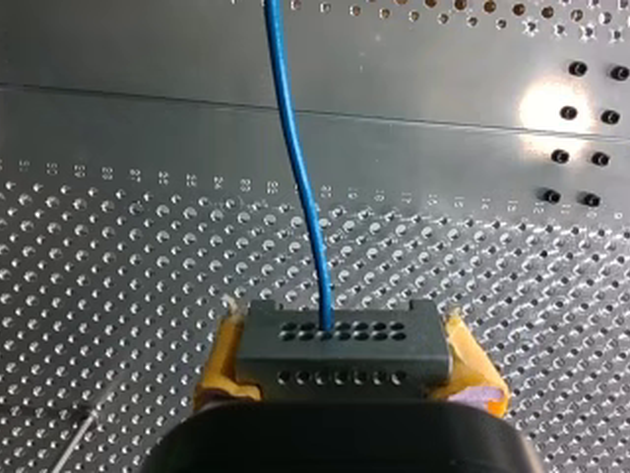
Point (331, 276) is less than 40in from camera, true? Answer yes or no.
yes
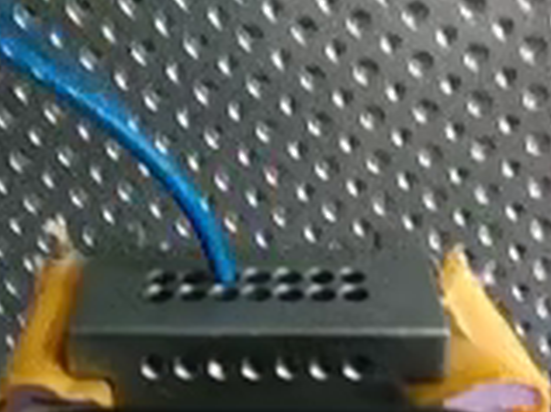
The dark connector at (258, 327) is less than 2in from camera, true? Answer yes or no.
no
